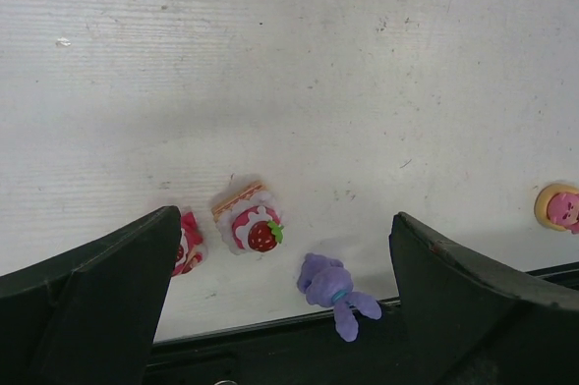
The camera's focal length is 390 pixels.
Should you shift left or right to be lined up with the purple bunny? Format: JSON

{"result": "right"}

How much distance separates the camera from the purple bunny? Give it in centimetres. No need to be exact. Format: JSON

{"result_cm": 31}

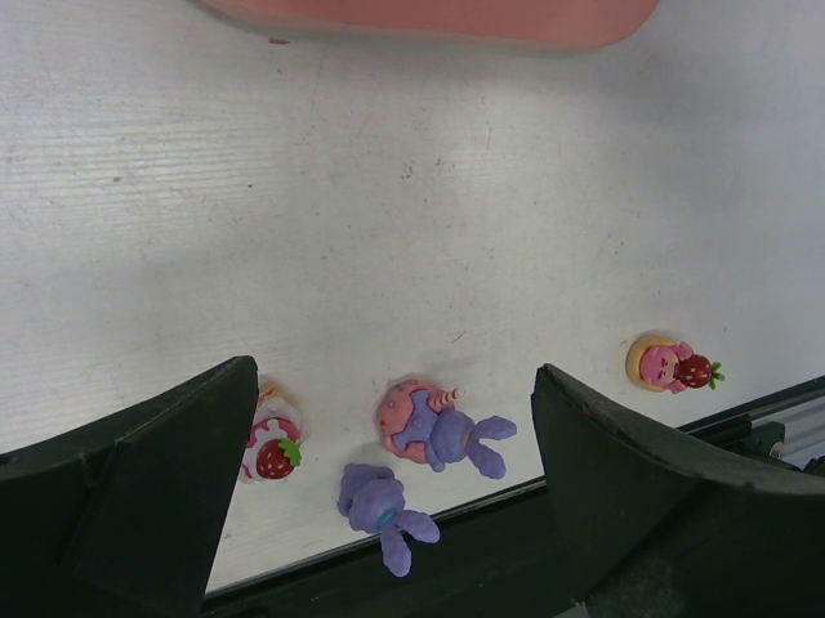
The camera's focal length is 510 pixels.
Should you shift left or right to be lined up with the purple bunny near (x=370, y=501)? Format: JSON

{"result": "left"}

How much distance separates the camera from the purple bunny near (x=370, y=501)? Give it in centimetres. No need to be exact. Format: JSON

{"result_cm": 32}

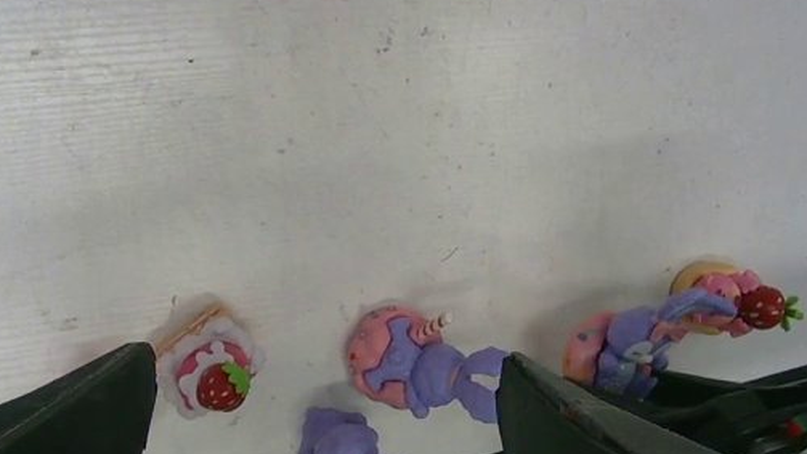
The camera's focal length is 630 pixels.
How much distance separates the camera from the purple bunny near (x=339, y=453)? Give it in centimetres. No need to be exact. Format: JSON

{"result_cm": 33}

